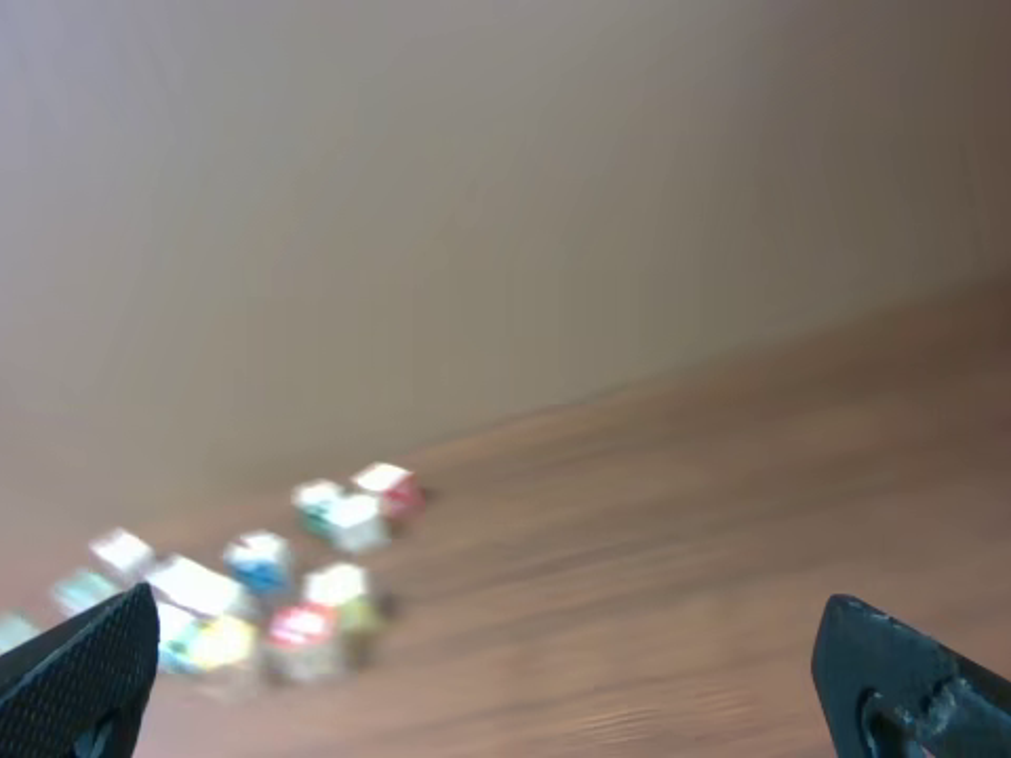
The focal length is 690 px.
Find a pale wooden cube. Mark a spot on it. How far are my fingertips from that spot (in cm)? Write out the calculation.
Where the fingertips would meet: pixel (484, 628), depth ≈ 9.5 cm
Pale wooden cube: pixel (359, 533), depth ≈ 52.2 cm
Forward = object depth - fingertip depth = 52.2 - 9.5 = 42.7 cm
Right of the fingertips ≈ -9.7 cm
Down from the fingertips ≈ 8.5 cm
Distance = √(forward² + right² + down²) = √(42.7² + (-9.7)² + 8.5²) = 44.6 cm
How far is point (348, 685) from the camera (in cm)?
39.5
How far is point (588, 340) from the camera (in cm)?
62.7
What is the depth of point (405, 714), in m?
0.362
